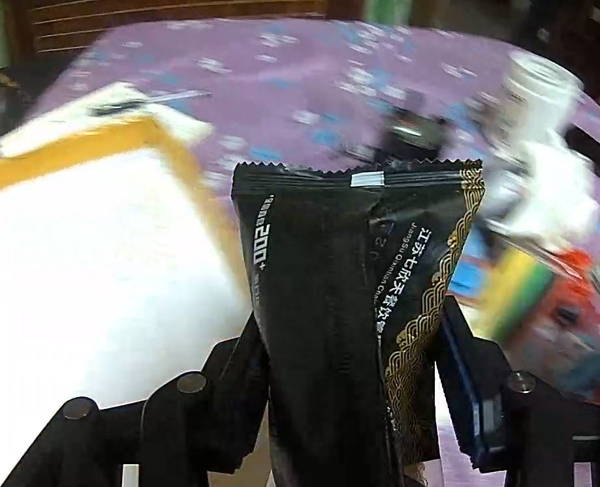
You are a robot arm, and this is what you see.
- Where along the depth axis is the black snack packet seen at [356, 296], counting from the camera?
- 3.4 inches
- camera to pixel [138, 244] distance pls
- 11.3 inches
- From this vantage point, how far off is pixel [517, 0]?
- 146.4 inches
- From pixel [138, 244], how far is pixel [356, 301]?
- 9.5 inches
